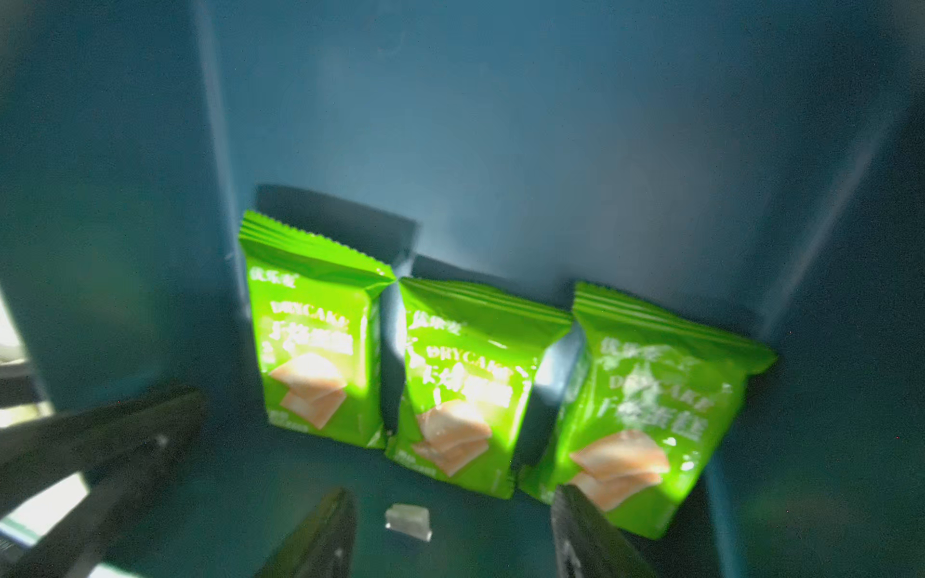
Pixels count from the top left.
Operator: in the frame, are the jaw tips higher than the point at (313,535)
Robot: yes
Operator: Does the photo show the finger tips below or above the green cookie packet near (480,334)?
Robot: below
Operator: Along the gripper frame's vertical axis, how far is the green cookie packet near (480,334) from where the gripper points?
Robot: up 3.8 centimeters
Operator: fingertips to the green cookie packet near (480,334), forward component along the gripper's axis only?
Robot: ~1.8 centimeters
